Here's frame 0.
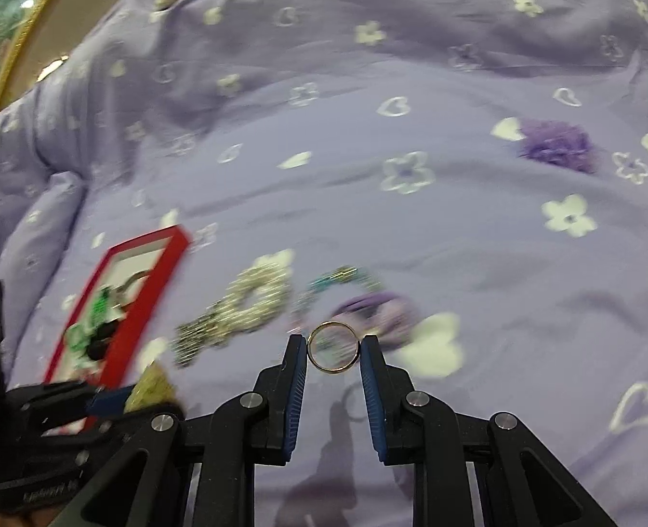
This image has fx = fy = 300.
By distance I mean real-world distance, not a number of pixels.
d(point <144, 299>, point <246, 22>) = 46.3 cm
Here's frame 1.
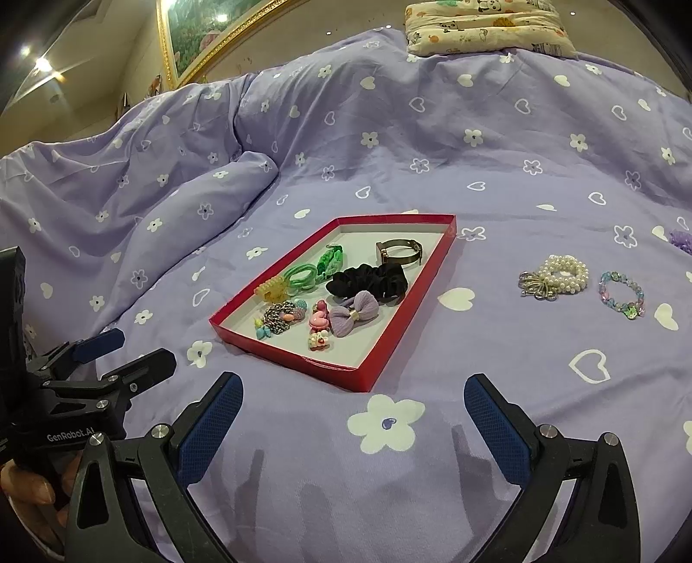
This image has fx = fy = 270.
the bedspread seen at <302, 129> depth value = 63.9 cm
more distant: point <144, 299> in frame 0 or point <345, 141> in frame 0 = Point <345, 141> in frame 0
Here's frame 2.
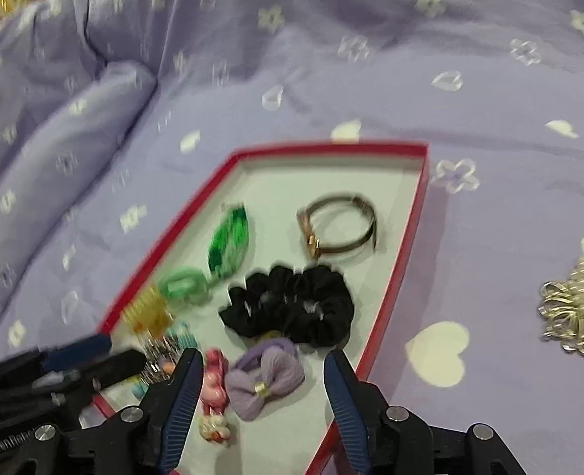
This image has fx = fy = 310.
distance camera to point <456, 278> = 17.2 cm
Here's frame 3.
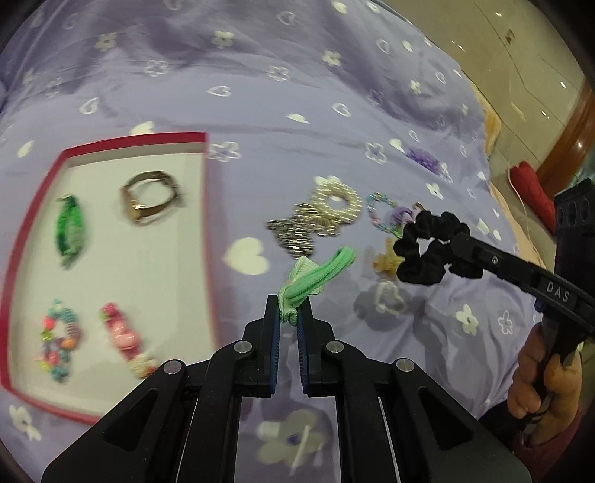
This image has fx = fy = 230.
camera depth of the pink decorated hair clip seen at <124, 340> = 11.8 cm
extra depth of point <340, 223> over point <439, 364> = 8.1 cm
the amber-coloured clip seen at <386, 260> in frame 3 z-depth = 21.5 cm
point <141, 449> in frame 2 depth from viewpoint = 5.6 cm
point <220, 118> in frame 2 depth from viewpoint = 44.7 cm
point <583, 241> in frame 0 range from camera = 14.7 cm
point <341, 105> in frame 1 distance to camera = 54.7 cm
